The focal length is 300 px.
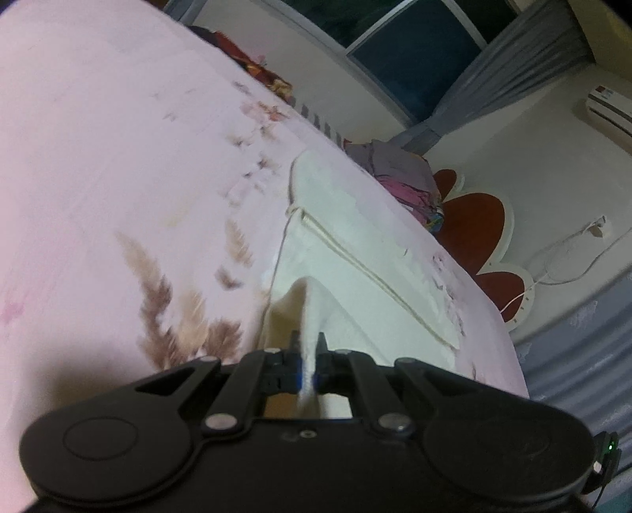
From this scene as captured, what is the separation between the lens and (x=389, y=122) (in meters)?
1.84

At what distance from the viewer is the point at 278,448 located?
0.05m

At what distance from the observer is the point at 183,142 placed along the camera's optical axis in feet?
0.84

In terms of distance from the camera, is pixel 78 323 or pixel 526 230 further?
pixel 526 230

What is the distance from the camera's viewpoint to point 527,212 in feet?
4.33

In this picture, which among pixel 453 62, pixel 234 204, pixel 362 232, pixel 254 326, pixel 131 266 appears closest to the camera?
pixel 131 266

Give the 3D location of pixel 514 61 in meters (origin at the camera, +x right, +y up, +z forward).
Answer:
(1.446, 1.460, 1.291)

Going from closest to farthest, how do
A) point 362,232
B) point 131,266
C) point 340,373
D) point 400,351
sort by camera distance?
1. point 340,373
2. point 131,266
3. point 400,351
4. point 362,232

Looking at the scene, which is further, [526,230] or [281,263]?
[526,230]

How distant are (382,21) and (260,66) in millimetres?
934

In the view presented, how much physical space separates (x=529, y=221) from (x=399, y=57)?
1346 millimetres

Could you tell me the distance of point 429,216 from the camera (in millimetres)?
1582

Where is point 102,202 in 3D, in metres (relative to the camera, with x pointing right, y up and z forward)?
(-0.140, 0.044, 0.158)

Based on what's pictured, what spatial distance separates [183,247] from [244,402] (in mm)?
155

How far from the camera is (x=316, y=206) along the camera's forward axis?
378mm

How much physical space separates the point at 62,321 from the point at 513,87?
249.7 centimetres

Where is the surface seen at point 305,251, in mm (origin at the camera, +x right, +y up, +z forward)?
(-5, 18, 304)

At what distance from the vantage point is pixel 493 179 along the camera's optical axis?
1619 millimetres

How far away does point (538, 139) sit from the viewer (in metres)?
1.41

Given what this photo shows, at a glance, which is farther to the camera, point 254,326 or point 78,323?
point 254,326

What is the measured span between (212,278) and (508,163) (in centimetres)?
209.5

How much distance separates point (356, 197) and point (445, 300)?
0.31 metres

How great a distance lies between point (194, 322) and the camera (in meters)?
0.17
